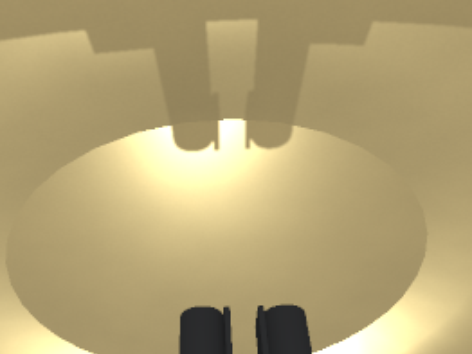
For my depth test, please say which of point column 359, row 232 and the plate seen at column 210, row 175 is the farther object.
Answer: Of point column 359, row 232 and the plate seen at column 210, row 175, the one with the larger depth is point column 359, row 232.
Estimate the distance between the camera and point column 141, row 164.
Answer: Point column 141, row 164 is at a depth of 141 millimetres.
Estimate how far from the lens point column 58, row 139 is.
Answer: In this image, the depth of point column 58, row 139 is roughly 129 millimetres.
